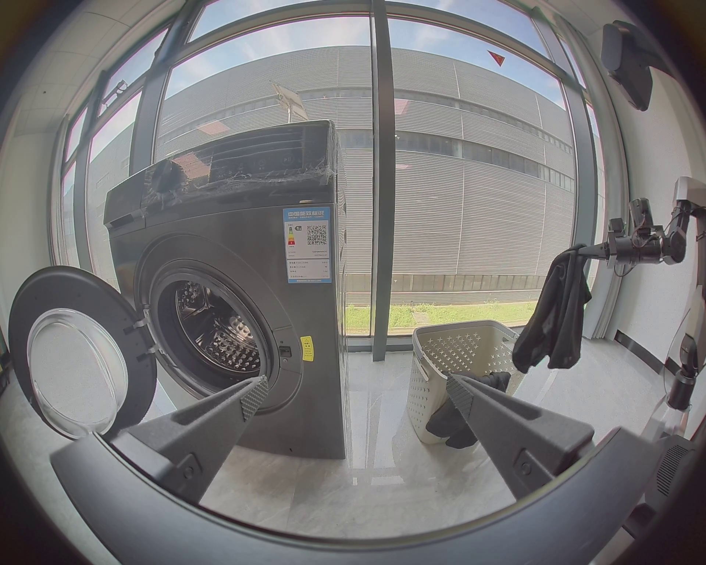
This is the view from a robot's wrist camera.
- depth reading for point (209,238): 27 cm
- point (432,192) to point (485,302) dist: 74 cm
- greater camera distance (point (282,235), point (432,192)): point (432,192)
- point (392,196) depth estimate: 73 cm
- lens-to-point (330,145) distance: 23 cm
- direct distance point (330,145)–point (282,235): 14 cm
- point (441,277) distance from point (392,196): 53 cm
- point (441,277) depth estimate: 100 cm
